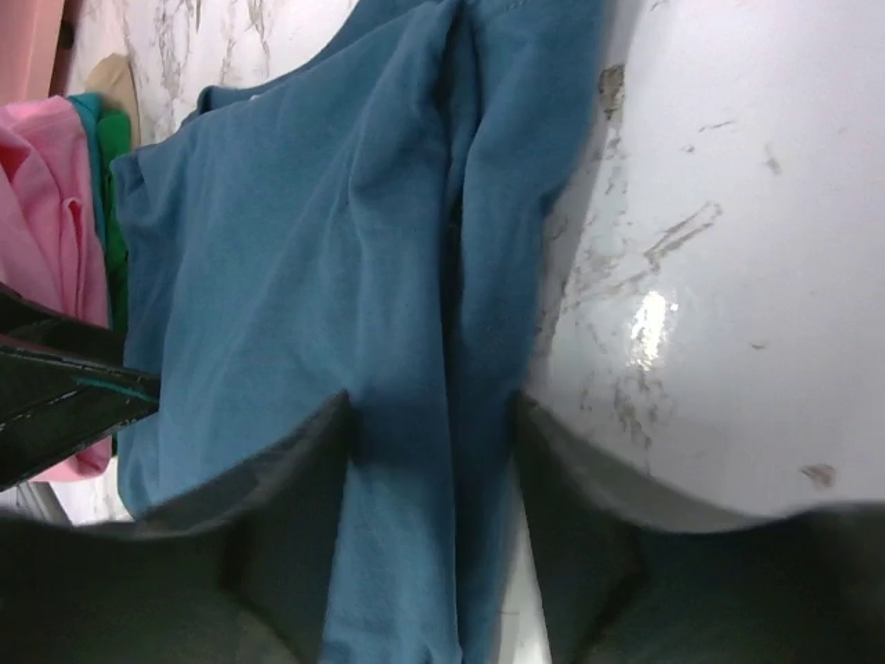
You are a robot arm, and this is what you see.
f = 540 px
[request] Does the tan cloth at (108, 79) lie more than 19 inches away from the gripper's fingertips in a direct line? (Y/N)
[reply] N
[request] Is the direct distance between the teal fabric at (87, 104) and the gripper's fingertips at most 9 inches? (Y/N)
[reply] N
